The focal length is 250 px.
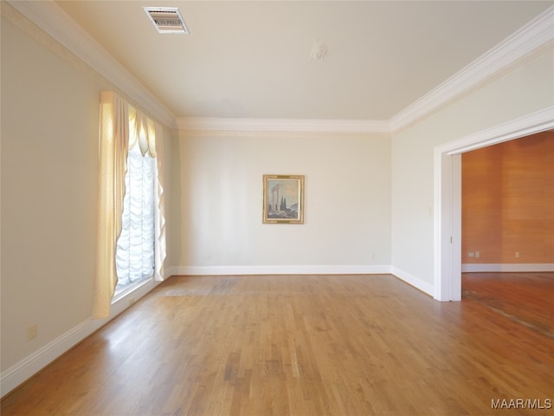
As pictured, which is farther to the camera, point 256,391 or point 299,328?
point 299,328

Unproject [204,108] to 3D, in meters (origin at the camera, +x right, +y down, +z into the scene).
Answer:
(-1.33, -1.83, 4.54)

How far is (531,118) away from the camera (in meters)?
2.50

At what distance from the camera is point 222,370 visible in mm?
2199

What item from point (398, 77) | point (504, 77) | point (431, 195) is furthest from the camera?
point (431, 195)

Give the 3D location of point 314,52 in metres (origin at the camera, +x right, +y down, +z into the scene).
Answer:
(0.42, -1.75, 2.77)

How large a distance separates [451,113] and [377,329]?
3.20m

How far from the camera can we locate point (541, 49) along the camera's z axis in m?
2.41

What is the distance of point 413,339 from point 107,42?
4.66 metres

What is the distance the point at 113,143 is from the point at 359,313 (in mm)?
3841

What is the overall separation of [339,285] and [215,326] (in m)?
2.49

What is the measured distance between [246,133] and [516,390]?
16.8ft

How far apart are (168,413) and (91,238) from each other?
80.8 inches

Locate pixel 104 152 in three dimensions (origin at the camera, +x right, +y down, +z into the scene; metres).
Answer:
(-2.03, -0.66, 2.90)

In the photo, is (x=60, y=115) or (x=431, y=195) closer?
(x=60, y=115)

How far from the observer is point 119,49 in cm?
281

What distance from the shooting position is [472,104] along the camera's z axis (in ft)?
10.6

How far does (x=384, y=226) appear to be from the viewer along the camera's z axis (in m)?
5.38

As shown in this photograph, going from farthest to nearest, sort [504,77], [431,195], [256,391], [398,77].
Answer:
[431,195] > [398,77] > [504,77] > [256,391]

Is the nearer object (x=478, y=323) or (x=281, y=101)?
(x=478, y=323)

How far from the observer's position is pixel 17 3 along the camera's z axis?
1940mm

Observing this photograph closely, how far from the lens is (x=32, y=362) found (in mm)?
2092

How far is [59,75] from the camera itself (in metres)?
2.39
